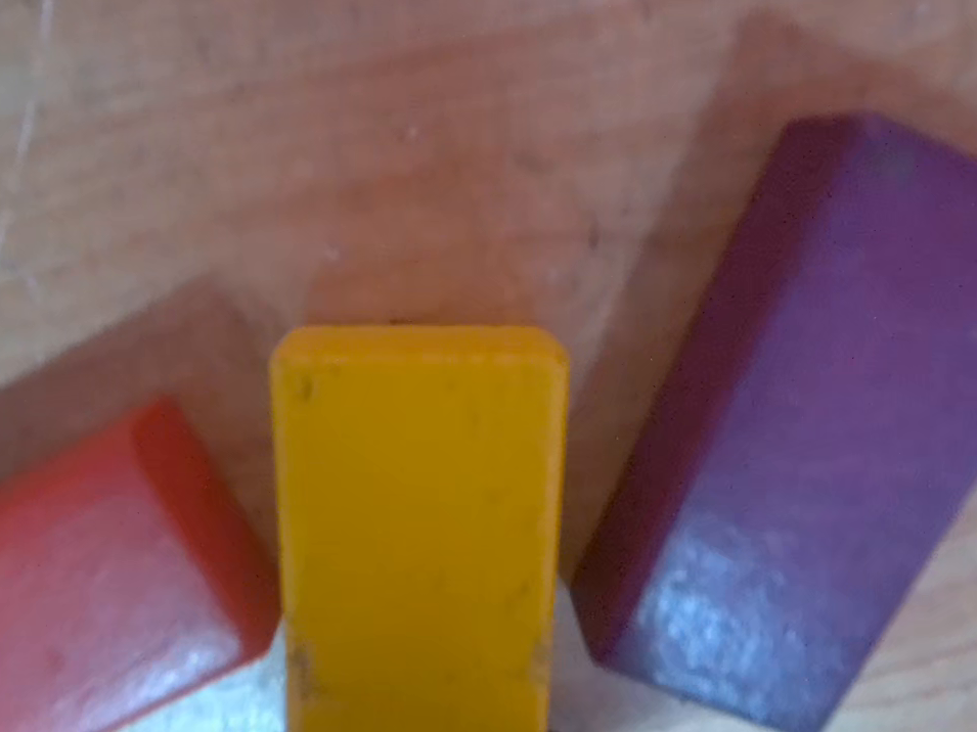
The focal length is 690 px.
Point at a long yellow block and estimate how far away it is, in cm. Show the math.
Location: (418, 507)
Edges: (287, 668), (547, 668)
Size in pixels = 547 − 287 = 260 px
Actual size ≈ 2.9 cm
Distance = focal length × actual size / size in pixels = 690 × 2.9 / 260 = 7.7 cm
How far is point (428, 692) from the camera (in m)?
0.077
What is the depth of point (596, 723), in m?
0.100
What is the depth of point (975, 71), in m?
0.076
